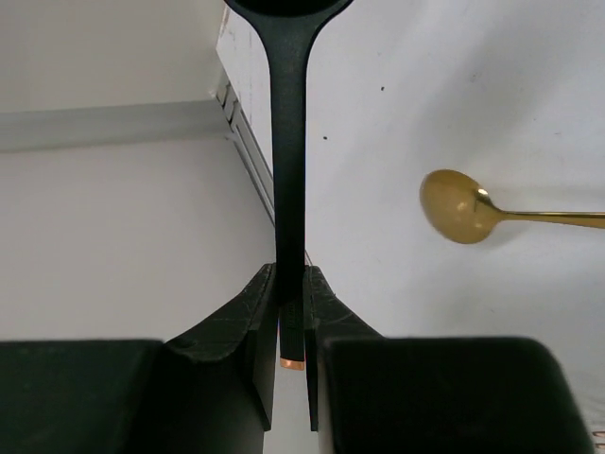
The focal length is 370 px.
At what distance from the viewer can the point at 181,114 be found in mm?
566

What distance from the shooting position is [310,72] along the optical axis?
325 millimetres

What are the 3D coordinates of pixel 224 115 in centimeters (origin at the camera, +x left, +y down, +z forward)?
(12.3, -17.7, 56.3)

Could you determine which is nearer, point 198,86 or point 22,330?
point 22,330

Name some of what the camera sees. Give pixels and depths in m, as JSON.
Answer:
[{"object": "black spoon", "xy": [288, 143], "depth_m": 0.110}]

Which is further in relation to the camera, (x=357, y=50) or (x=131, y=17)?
(x=131, y=17)

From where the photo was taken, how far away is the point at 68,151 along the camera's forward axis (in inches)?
19.69

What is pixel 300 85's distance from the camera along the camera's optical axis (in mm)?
104

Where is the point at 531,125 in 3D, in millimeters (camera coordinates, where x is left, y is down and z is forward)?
(-113, -53, 183)

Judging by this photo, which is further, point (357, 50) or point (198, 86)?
point (198, 86)

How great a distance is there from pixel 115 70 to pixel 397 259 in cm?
40.9

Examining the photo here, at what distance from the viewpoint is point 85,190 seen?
0.485 meters

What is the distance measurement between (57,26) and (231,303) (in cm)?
42.7

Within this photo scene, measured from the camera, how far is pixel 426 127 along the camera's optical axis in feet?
0.774

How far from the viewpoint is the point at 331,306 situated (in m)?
0.097

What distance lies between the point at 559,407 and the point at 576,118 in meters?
0.182

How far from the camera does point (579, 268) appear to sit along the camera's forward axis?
0.588 feet

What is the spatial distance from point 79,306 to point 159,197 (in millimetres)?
178
